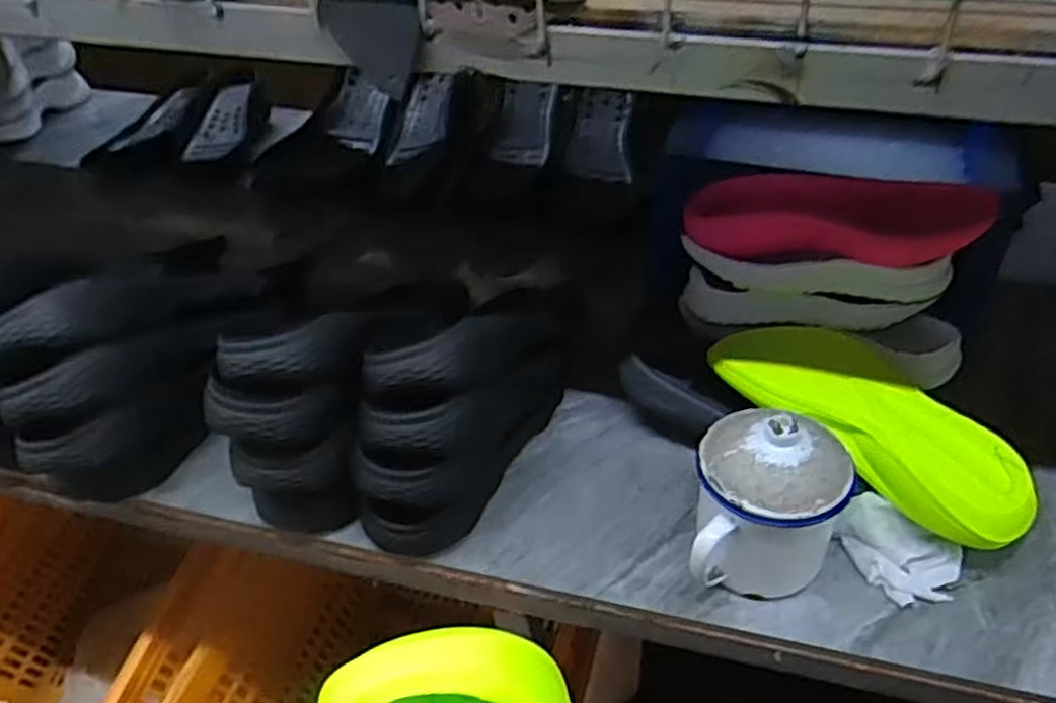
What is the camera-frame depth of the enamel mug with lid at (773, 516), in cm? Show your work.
Edge pixels: (770, 410), (770, 600)
True size across the line of sight ≈ 13.7 cm
Apparent size = 600 - 410 = 190 px
Focal length ≈ 780 px
Depth = focal length * true size / apparent size = 780 * 13.7 / 190 = 56.2 cm
